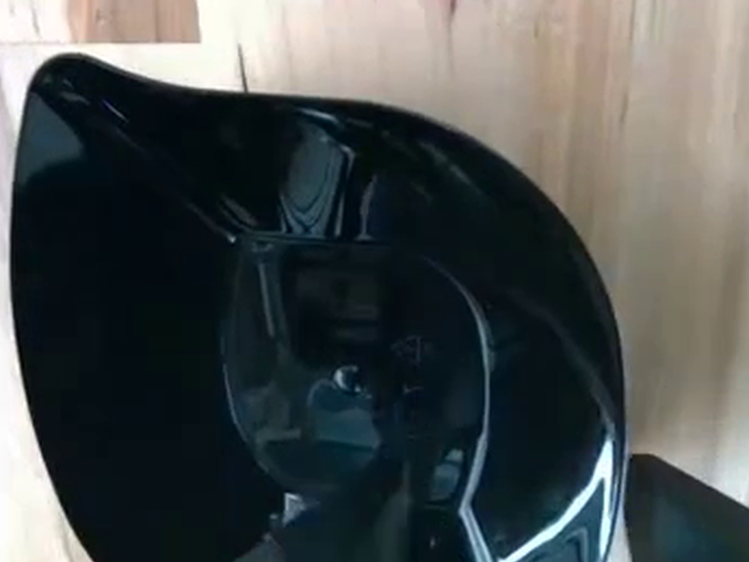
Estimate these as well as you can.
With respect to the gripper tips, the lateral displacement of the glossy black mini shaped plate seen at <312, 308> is 3 cm to the left.
